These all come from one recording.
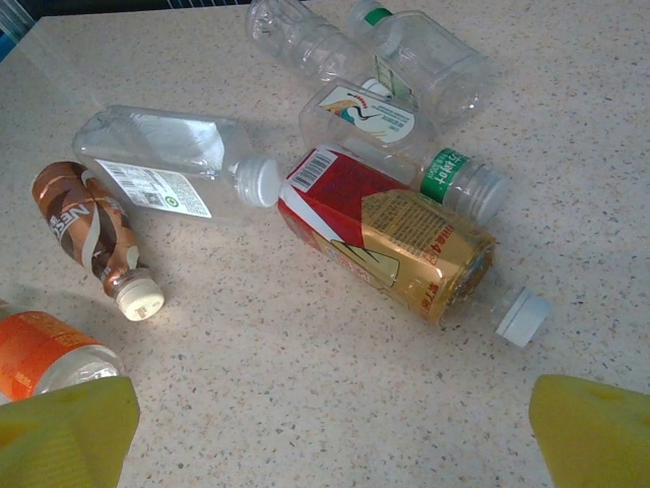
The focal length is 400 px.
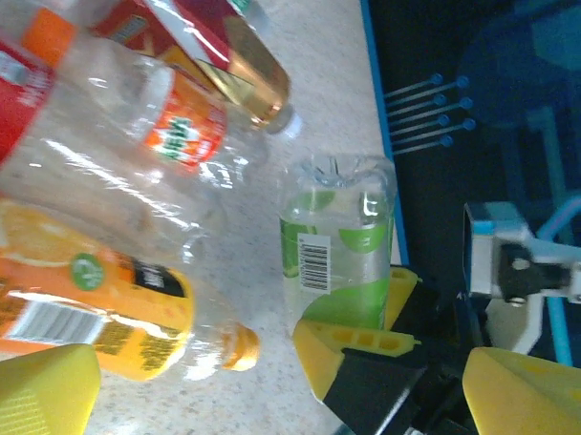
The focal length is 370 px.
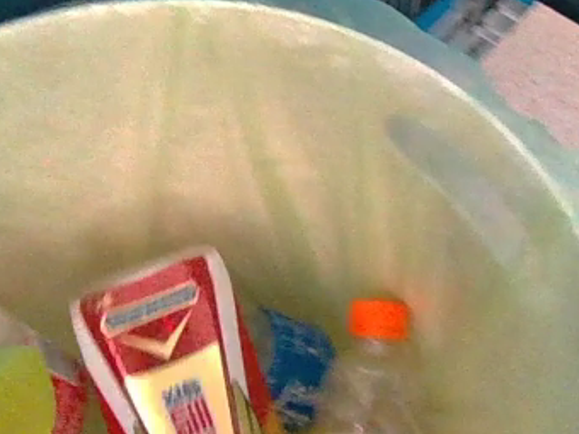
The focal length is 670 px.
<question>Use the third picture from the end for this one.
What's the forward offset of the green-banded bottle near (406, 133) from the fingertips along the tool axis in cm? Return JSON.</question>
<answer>{"answer_cm": 21.8}</answer>
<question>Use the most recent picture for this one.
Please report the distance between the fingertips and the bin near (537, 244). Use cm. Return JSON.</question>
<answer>{"answer_cm": 12.9}</answer>
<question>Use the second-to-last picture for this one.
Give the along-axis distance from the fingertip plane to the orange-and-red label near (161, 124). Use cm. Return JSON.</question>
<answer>{"answer_cm": 15.2}</answer>
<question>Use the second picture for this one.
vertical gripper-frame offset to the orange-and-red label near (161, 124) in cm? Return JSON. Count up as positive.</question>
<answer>{"up_cm": 2.9}</answer>
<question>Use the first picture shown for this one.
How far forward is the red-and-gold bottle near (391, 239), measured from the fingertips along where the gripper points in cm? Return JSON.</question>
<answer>{"answer_cm": 14.5}</answer>
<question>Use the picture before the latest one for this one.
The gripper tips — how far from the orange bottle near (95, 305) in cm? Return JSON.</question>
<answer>{"answer_cm": 10.2}</answer>
